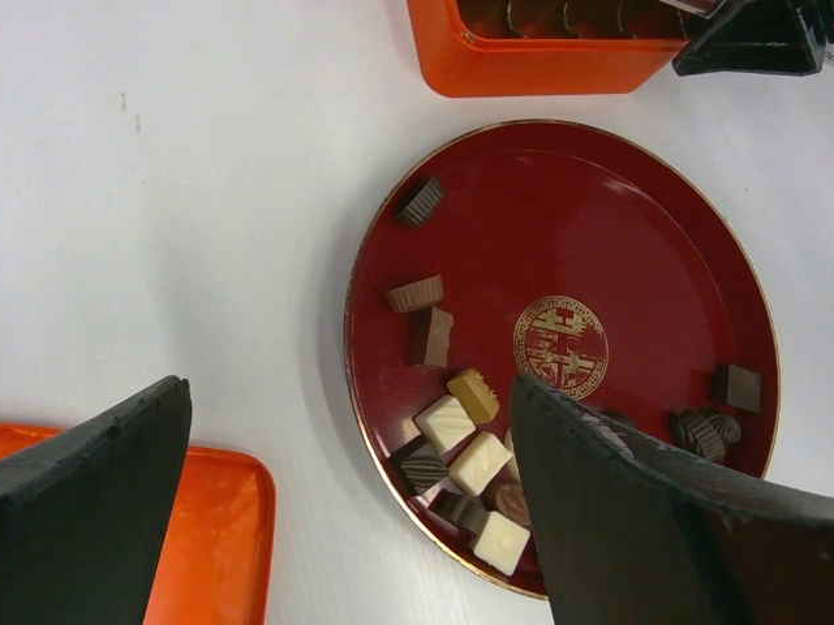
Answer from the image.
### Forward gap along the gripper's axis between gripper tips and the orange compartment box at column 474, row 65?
26.9 centimeters.

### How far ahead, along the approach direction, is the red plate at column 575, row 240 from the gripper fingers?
20.4 centimeters.

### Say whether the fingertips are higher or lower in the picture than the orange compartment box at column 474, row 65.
Lower.

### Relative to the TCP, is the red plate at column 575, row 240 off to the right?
Yes.

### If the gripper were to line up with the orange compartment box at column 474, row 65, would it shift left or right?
Right.

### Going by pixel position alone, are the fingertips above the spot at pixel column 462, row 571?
Yes.

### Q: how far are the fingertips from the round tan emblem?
25.8 centimeters.

